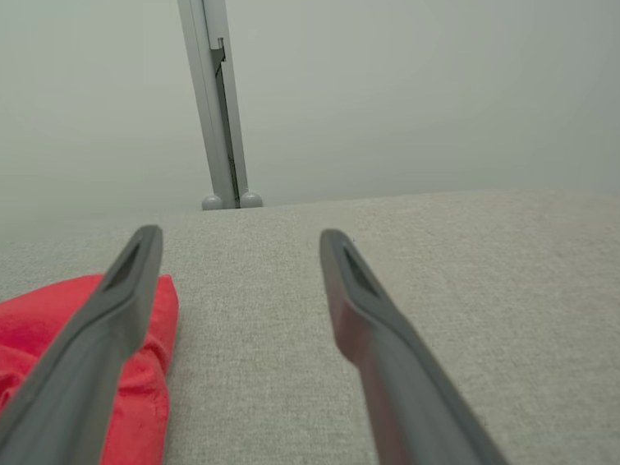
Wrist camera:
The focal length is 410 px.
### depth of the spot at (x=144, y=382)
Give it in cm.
17.7 centimetres

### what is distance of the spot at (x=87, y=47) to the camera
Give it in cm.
55.8 centimetres

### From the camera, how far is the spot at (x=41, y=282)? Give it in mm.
295 millimetres

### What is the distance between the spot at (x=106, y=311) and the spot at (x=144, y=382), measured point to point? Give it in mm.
123 millimetres

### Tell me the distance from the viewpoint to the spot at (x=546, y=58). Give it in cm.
60.2 centimetres

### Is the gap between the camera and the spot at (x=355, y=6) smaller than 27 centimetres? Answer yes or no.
no

